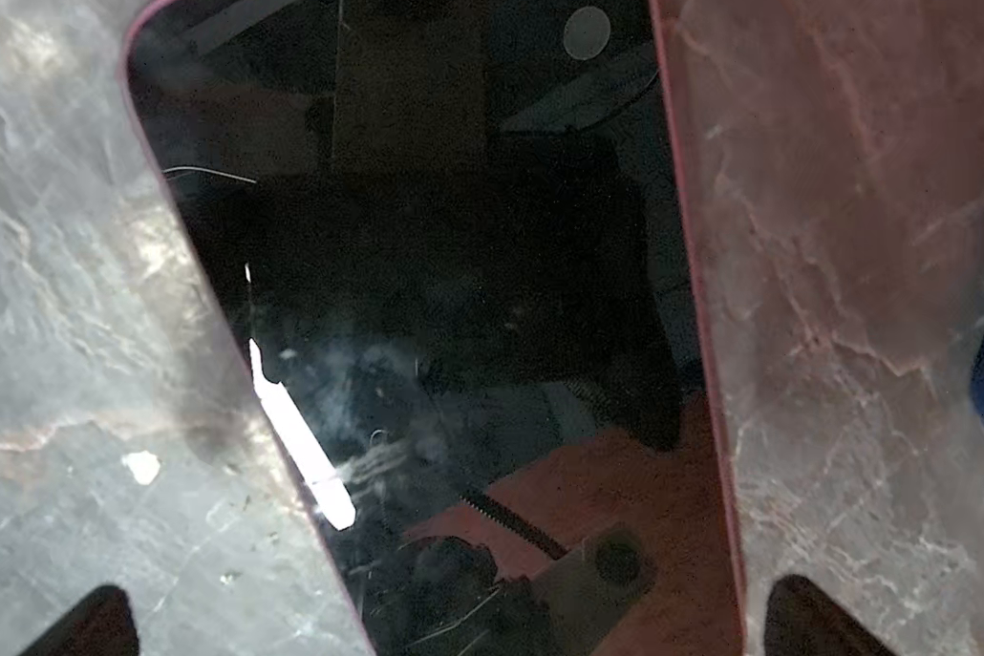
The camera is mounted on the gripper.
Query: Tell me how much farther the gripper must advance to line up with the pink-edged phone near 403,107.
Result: 2.7 cm
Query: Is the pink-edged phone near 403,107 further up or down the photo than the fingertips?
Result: Up
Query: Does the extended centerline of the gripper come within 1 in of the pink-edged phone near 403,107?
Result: No
